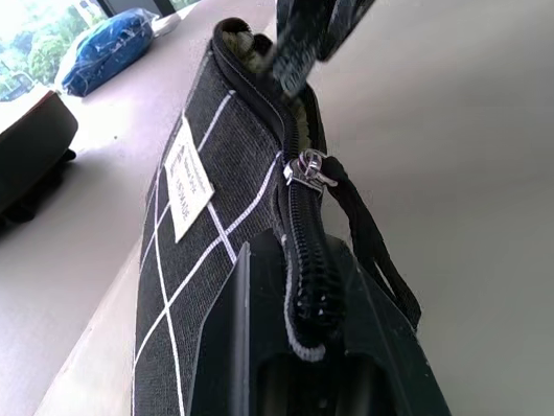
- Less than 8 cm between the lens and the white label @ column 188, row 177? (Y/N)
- N
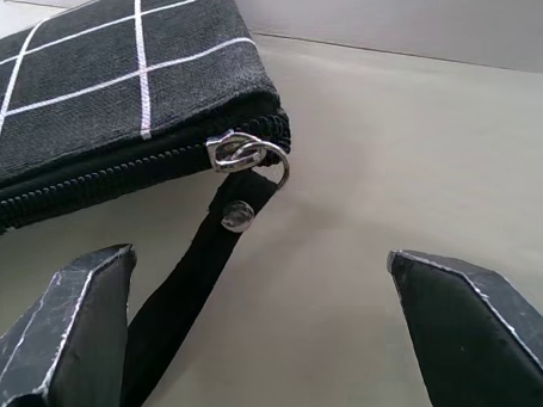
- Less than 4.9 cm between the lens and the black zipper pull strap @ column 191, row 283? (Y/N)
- N
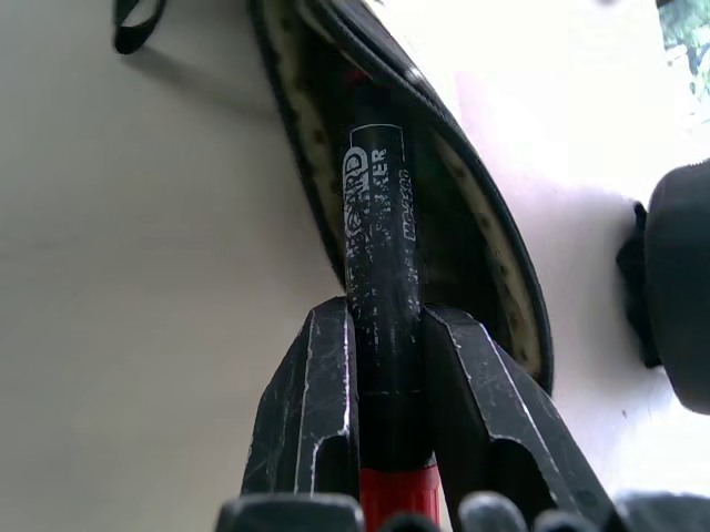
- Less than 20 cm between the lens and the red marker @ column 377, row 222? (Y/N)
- Y
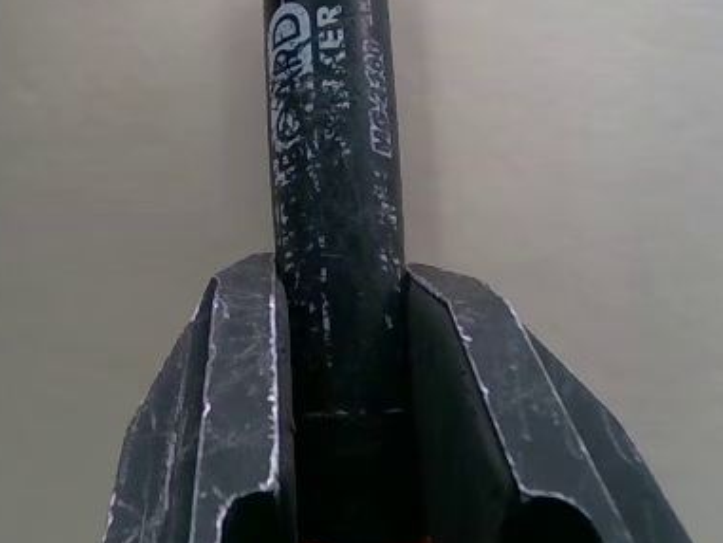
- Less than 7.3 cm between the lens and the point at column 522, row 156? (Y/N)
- N
